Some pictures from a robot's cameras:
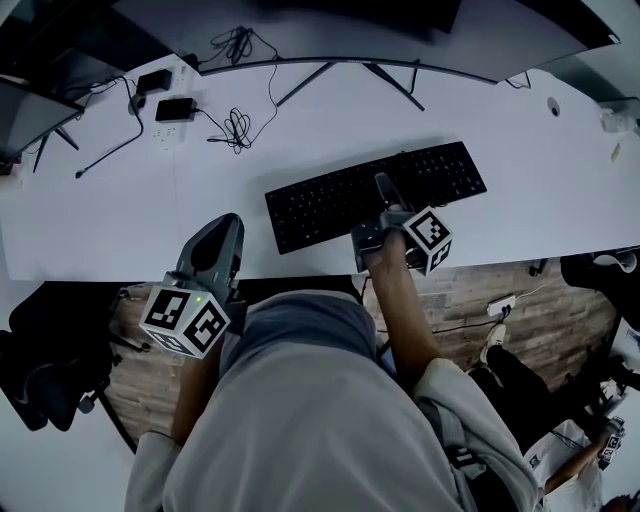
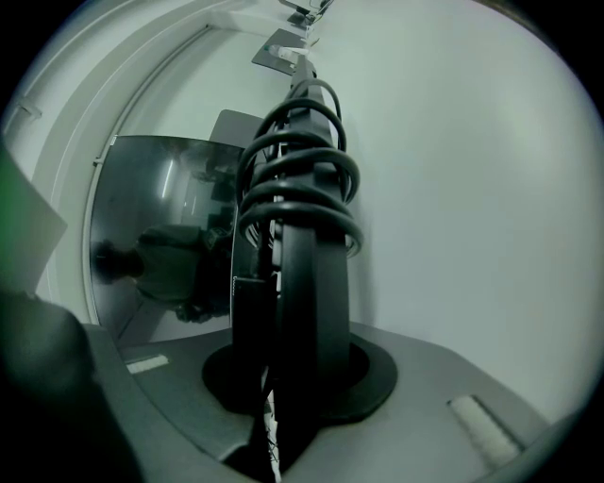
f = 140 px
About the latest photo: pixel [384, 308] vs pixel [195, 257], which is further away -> The more distant is pixel [195, 257].
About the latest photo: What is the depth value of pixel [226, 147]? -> About 26.3 cm.
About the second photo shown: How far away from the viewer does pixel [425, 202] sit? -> Depth: 8.4 cm.
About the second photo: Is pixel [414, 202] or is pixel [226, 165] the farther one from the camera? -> Pixel [226, 165] is further.
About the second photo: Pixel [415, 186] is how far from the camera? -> Its depth is about 9.1 cm.
